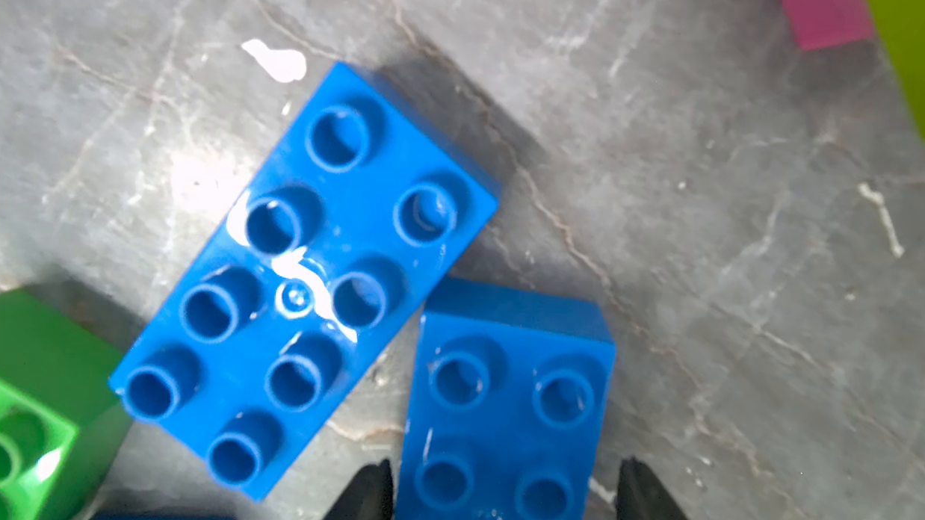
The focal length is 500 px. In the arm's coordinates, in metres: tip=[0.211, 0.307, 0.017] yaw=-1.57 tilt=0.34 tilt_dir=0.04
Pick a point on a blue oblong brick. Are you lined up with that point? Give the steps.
Blue oblong brick: at (508, 414)
Where the gripper would land: (510, 489)
Gap right in the picture ≈ 0.000 m
Gap up in the picture ≈ 0.019 m
Picture right, in the arm's axes = (cos(yaw), sin(yaw)) = (cos(-1.57), sin(-1.57)) = (0.001, -1.000)
Picture up, in the arm's axes = (-sin(yaw), cos(yaw)) = (1.000, 0.001)
Move = gap right × picture right + gap up × picture up = 0.000 × (0.001, -1.000) + 0.019 × (1.000, 0.001) = (0.019, 0.000) m
Goal = tip + move = (0.211, 0.307) + (0.019, 0.000) = (0.230, 0.307) m
Distance to move = √(0.019² + 0.000²) = 0.019 m
Lined up (within 0.02 m)? 0.019 < 0.02, so yes
